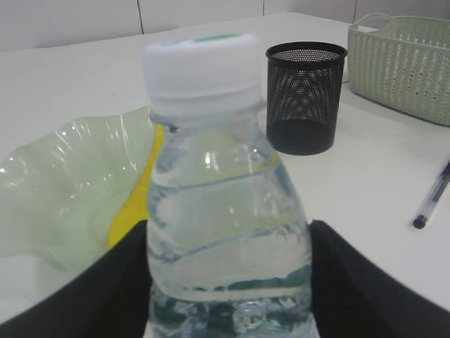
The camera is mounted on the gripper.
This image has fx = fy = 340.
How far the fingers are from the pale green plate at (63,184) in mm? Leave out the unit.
242
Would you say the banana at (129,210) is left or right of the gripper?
left
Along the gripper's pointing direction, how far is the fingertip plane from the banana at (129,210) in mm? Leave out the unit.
122
